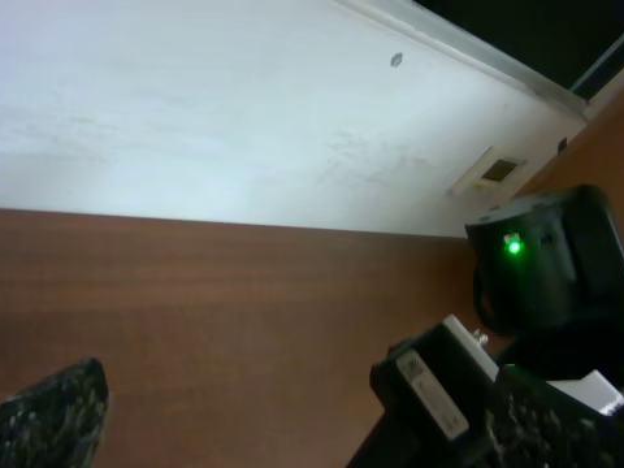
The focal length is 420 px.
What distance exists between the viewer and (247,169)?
611 millimetres

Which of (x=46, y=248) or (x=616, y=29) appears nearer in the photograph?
(x=46, y=248)

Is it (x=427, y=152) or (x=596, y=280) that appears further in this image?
(x=427, y=152)

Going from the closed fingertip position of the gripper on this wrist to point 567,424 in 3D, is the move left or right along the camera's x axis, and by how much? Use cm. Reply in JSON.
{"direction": "right", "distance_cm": 4.6}

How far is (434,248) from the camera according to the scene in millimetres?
978

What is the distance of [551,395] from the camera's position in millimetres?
78

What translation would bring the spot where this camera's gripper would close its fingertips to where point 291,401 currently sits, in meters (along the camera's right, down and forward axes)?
(-0.024, 0.176, 0.433)

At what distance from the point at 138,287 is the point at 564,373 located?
467mm

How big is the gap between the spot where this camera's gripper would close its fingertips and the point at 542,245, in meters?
0.159

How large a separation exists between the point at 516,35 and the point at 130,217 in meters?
0.672

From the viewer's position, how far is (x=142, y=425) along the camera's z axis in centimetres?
42.3

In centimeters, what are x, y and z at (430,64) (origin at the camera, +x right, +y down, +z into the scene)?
(16.5, -23.6, 58.6)

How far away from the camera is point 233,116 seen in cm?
53.0

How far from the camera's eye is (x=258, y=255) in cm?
67.3

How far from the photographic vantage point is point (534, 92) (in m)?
0.737

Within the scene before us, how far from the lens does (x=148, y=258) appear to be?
56.3 cm

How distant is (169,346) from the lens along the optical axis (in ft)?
1.624

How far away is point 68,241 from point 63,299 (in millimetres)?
86

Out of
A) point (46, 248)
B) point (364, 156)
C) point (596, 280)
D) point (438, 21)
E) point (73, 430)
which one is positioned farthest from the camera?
point (364, 156)

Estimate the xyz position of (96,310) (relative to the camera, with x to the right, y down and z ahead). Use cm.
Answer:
(-24.7, 8.7, 47.9)

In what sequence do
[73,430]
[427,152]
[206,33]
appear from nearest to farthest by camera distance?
[73,430]
[206,33]
[427,152]

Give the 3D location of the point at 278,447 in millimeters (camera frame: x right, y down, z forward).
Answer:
(-38, 244, 479)

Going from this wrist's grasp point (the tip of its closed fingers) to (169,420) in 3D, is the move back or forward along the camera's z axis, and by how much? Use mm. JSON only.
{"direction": "forward", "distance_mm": 345}

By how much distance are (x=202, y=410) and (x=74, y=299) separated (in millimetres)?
191

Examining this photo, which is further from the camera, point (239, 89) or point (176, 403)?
point (239, 89)

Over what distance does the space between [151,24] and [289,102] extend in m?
0.189

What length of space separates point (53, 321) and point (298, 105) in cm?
38.4
